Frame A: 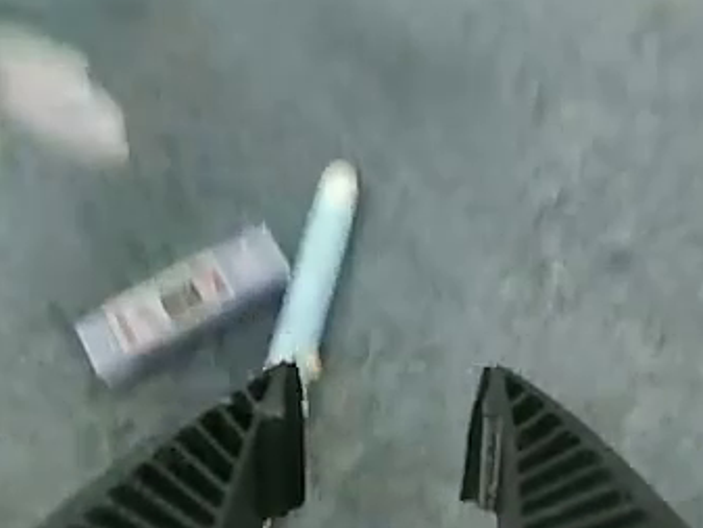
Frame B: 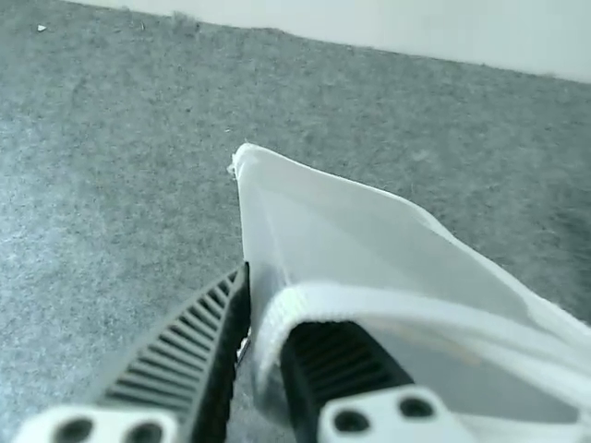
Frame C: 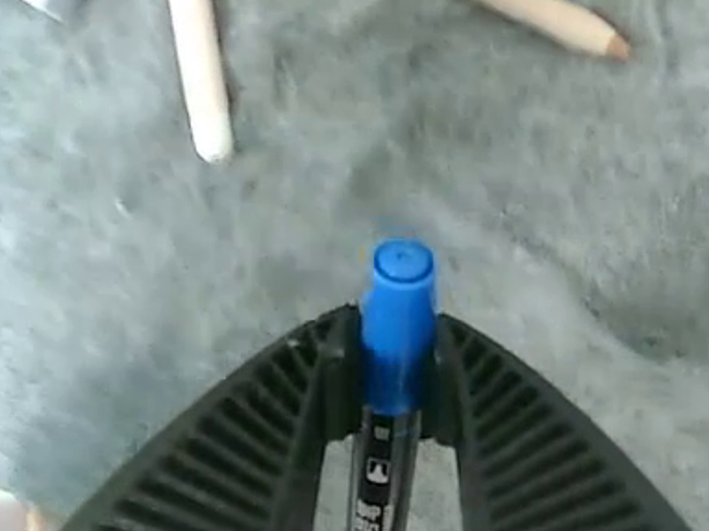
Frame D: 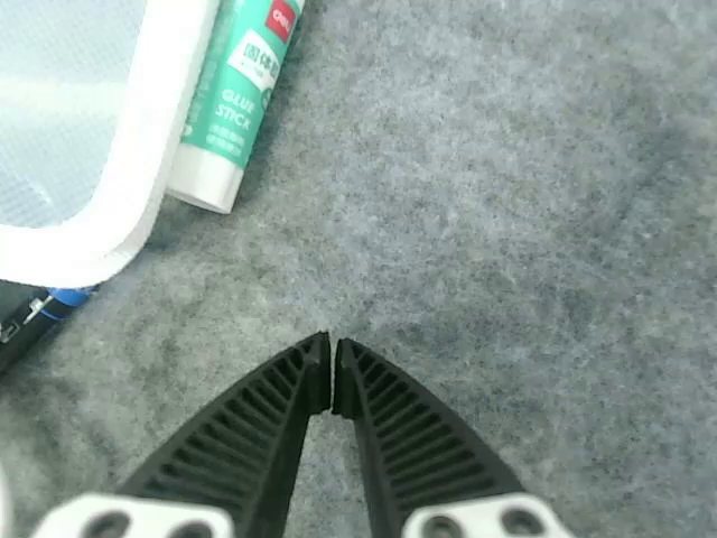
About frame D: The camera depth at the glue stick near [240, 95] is 0.144 meters.
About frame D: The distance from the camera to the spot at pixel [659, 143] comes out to 0.154 meters.
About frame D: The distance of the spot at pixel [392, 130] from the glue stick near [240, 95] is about 0.046 meters.
